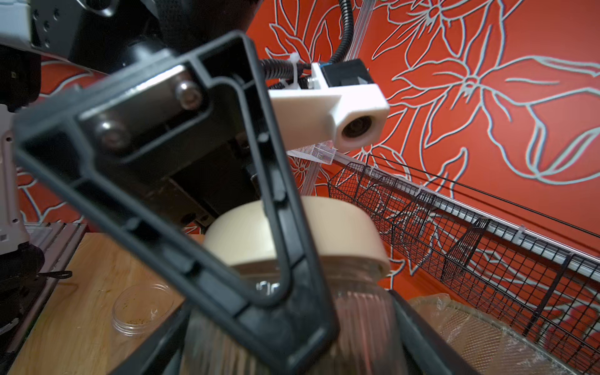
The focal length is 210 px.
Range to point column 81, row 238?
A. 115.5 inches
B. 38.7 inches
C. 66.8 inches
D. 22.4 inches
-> D. 22.4 inches
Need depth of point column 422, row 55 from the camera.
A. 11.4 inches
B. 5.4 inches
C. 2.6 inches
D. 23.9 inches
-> D. 23.9 inches
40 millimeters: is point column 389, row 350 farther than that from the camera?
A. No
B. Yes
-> B. Yes
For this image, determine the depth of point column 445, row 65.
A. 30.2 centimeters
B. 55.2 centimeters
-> B. 55.2 centimeters
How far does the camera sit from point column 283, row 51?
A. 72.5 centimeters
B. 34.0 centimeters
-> A. 72.5 centimeters
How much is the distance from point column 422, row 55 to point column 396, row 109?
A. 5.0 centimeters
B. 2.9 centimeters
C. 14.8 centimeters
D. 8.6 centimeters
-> C. 14.8 centimeters
